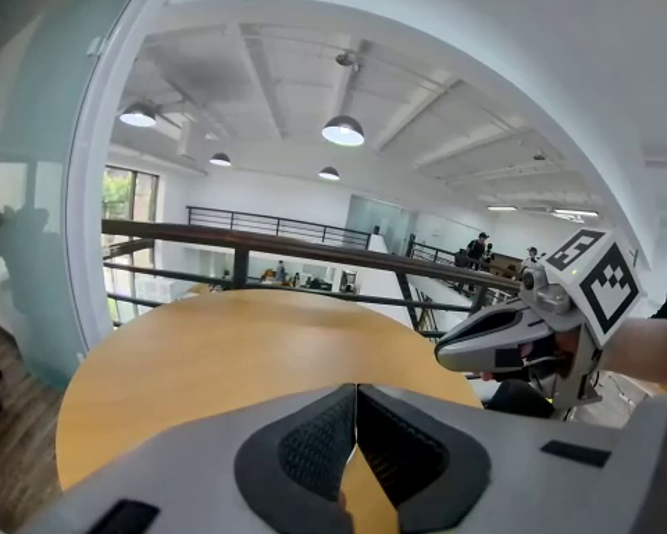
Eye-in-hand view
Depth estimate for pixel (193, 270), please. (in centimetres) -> That's 627.3 centimetres.
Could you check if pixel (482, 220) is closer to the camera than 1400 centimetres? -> yes
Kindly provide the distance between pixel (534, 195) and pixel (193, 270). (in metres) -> It comes to 10.885 metres.
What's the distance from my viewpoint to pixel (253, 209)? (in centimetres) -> Close to 647.0 centimetres.
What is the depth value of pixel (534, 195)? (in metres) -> 4.514 metres from the camera.
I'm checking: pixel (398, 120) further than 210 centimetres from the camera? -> yes
